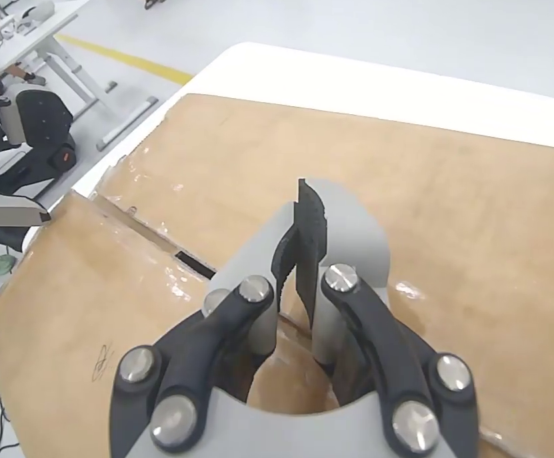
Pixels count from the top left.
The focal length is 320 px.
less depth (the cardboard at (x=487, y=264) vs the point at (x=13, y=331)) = The cardboard at (x=487, y=264)
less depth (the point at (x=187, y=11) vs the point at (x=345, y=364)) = The point at (x=345, y=364)
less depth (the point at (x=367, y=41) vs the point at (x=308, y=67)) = The point at (x=308, y=67)
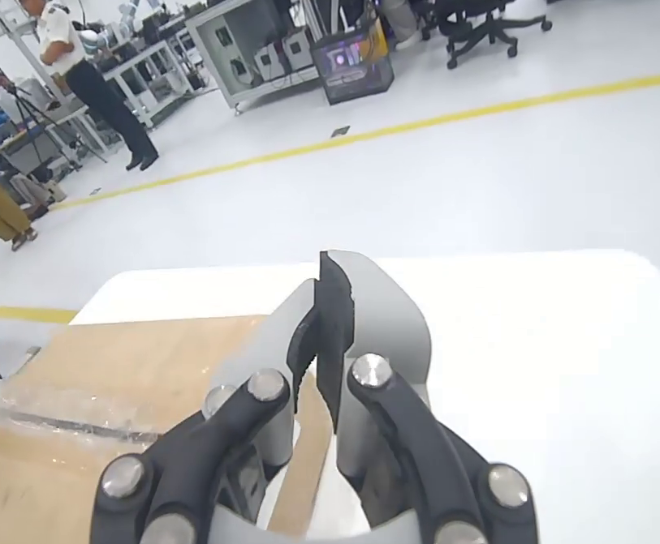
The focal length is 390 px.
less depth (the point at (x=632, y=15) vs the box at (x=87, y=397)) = The box at (x=87, y=397)
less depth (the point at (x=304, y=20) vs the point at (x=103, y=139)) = The point at (x=304, y=20)
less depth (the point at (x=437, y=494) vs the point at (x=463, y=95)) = The point at (x=437, y=494)
